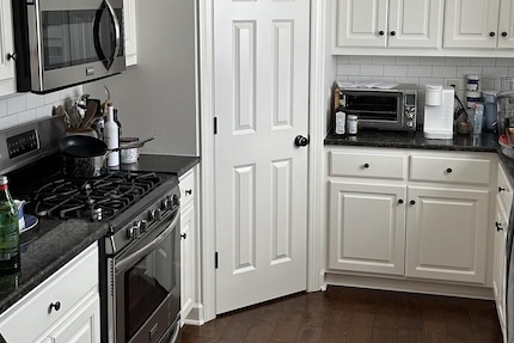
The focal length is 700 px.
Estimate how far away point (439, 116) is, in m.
4.242
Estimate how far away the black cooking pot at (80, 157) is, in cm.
320.5
